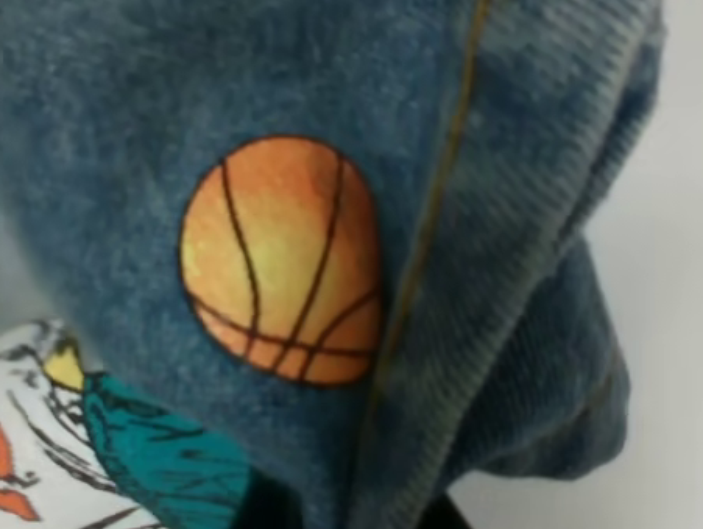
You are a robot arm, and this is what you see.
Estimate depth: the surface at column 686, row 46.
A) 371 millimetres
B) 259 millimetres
A
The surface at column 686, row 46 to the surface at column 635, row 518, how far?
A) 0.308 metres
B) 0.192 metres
B
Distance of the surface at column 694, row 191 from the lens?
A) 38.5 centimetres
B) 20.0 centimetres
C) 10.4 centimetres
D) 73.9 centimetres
A
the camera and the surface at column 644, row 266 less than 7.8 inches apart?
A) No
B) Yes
A
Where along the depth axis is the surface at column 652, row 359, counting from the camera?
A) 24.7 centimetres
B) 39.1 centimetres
B
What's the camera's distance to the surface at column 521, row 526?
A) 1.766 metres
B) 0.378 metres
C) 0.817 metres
B
